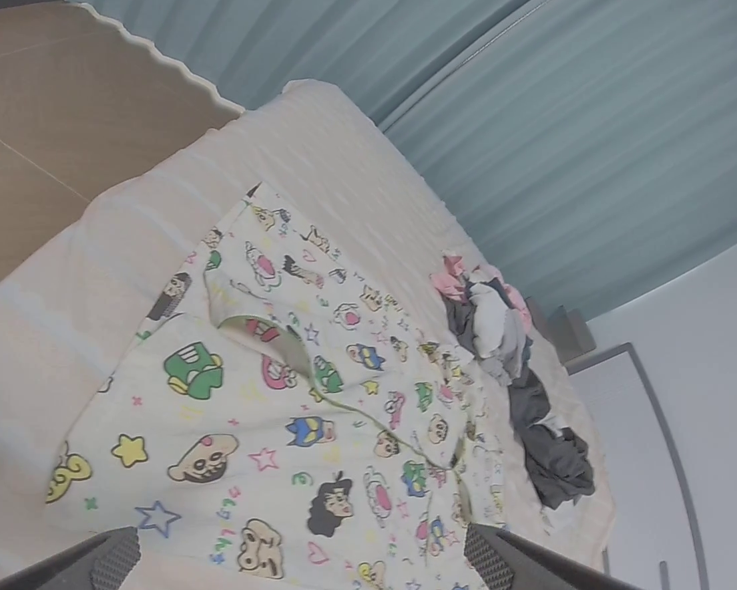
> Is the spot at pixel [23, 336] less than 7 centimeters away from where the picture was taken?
no
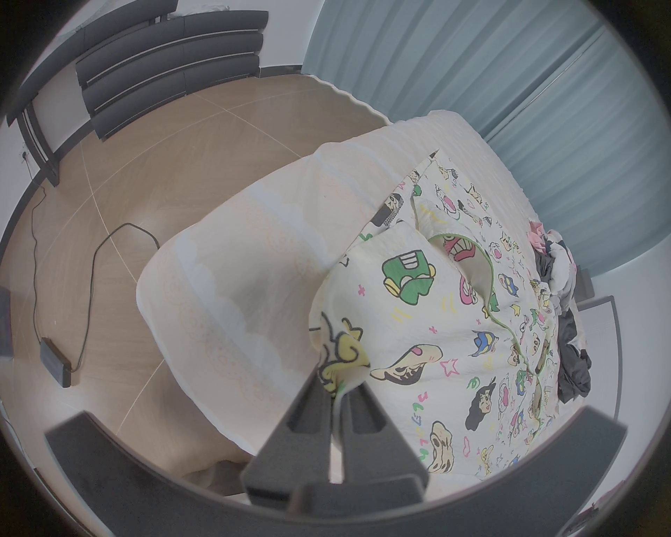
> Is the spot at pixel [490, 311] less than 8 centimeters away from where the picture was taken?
no
